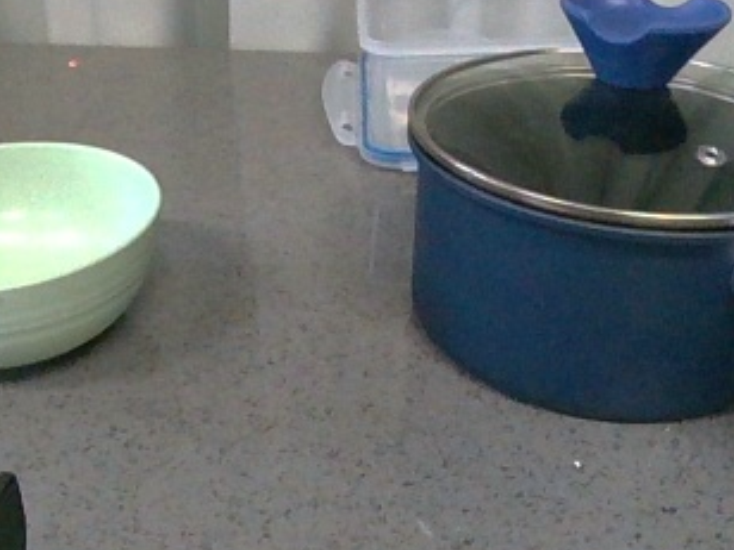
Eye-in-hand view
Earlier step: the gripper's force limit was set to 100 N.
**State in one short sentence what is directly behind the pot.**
A clear plastic container is behind the pot.

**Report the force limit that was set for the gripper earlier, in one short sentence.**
The gripper's force limit was set to 100 N.

**Depth to point 423,284, please. Use mm.**
383 mm

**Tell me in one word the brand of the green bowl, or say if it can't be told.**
Unknown

**How far away does the navy pot at 604,265 sit from the point where this was shot, in mm?**
308 mm

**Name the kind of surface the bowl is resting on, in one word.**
Countertop

